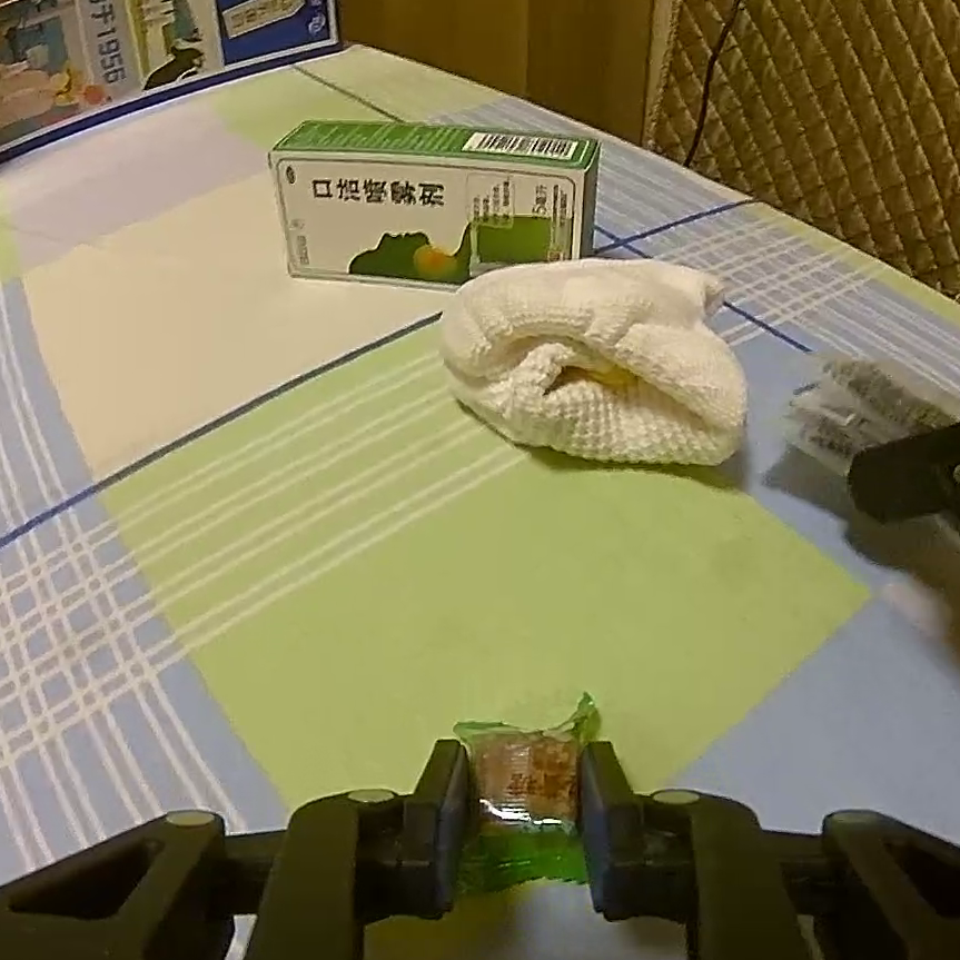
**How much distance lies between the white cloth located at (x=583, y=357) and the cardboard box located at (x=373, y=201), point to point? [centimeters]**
roughly 11.6cm

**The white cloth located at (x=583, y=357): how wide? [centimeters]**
roughly 5.6cm

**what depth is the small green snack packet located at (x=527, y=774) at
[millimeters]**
roughly 144mm

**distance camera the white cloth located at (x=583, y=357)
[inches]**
roughly 8.6in

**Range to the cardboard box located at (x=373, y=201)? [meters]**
roughly 0.275m

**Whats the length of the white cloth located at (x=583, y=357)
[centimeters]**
roughly 8.2cm

